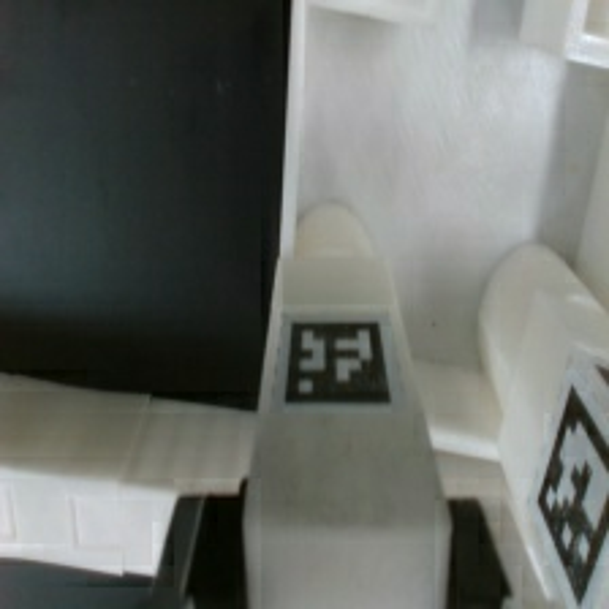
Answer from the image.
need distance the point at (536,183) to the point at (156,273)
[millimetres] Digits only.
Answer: 132
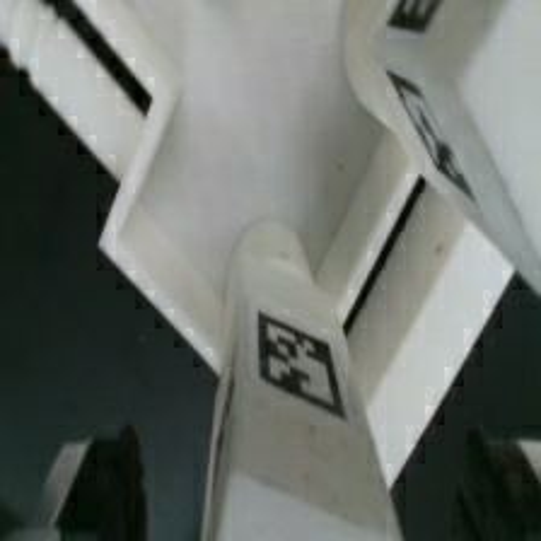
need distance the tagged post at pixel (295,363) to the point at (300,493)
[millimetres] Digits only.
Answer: 27
